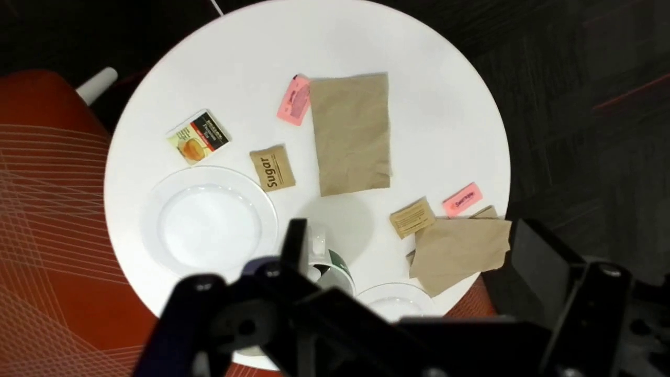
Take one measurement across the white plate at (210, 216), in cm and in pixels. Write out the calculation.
True size ≈ 18.5 cm
Edges: (143, 215), (277, 231)
Size in the image = √((277 - 143)² + (231 - 215)²) = 135 px
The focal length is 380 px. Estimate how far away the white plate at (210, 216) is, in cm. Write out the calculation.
Depth = focal length × true size / size in the image = 380 × 18.5 / 135 = 52.1 cm
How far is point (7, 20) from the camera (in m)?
1.08
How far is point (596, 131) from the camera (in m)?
1.50
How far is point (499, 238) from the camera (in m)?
0.63
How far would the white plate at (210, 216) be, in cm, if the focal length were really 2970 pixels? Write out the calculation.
Depth = focal length × true size / size in the image = 2970 × 18.5 / 135 = 407.0 cm
